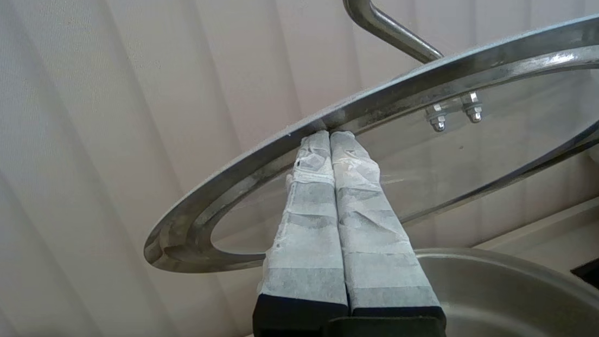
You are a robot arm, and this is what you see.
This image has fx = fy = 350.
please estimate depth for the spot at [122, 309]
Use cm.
41.6 centimeters.
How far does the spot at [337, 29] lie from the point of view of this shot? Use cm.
36.1 centimeters.
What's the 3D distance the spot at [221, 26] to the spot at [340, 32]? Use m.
0.120 meters.
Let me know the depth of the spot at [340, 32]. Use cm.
36.3 centimeters.
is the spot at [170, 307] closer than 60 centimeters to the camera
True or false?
True.
